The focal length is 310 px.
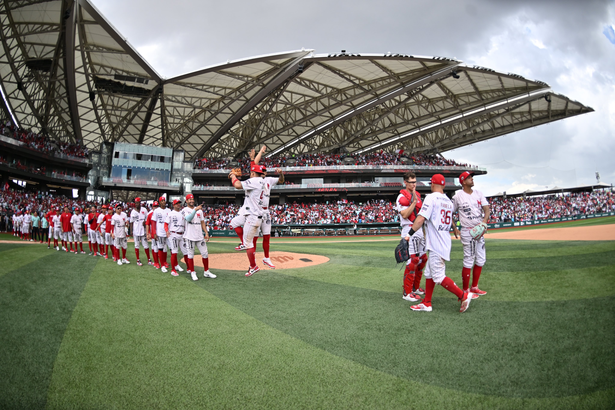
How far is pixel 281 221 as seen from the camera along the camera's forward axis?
113 feet

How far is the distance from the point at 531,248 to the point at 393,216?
2346 cm

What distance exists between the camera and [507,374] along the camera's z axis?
9.50 feet

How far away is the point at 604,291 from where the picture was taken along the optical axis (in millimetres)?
4902

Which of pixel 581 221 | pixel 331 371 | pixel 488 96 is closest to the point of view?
pixel 331 371

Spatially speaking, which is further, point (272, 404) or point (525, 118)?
point (525, 118)

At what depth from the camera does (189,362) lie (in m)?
3.21

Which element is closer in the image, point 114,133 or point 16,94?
point 16,94

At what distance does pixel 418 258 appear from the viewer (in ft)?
18.3

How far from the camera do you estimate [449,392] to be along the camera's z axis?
8.73 ft

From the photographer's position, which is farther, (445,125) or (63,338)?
(445,125)

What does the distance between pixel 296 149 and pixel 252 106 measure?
66.5 feet

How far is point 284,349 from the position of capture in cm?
347

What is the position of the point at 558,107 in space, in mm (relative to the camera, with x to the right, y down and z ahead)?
(32267, -12504, 39906)

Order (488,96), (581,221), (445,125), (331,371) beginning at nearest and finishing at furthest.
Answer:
(331,371)
(581,221)
(488,96)
(445,125)

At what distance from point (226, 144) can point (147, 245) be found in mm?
41707

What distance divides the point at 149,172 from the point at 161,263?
42112 millimetres

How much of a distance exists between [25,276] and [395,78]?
32.6 meters

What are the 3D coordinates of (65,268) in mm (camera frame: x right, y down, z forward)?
(-6849, 1809, 8797)

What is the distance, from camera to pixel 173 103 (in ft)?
124

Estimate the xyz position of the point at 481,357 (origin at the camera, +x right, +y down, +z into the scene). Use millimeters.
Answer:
(1798, 1573, 3213)

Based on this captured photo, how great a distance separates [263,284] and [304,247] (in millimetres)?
10555

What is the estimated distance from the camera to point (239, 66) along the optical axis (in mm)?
28469
